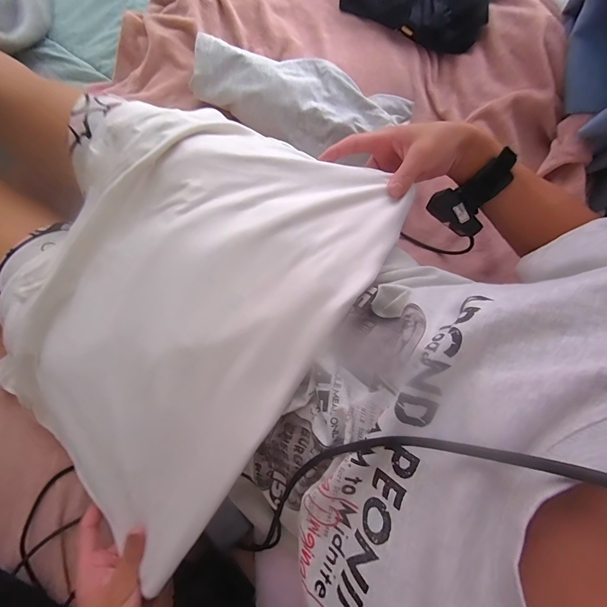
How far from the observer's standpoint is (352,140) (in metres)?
0.393

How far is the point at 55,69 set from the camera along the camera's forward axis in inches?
22.50

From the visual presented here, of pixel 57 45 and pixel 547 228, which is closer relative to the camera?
pixel 547 228

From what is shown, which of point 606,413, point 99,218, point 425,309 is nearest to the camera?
point 606,413

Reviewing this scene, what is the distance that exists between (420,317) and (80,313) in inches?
12.94

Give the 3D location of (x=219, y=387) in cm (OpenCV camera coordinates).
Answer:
(-7.5, 7.5, 28.9)

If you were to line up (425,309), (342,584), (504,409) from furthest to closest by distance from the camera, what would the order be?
(425,309)
(342,584)
(504,409)

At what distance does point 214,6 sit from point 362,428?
63.2cm

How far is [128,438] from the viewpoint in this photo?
30.8cm

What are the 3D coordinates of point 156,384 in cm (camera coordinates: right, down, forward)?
(-13.6, 7.5, 29.9)

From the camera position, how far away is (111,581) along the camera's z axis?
31.2cm

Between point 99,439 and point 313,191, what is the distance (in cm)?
33.3

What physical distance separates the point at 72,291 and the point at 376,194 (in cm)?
34.2

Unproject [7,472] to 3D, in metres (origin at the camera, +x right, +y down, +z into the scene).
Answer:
(-0.378, 0.217, 0.406)

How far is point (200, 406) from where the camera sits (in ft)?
0.951

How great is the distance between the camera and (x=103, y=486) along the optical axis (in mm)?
326

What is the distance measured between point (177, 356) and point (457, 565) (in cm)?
24.7

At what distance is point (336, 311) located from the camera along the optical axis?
301mm

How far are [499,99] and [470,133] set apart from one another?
21.7 centimetres

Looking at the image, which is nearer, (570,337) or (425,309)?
(570,337)

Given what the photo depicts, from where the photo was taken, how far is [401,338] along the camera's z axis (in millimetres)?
265

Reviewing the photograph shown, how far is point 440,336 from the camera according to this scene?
0.249 metres
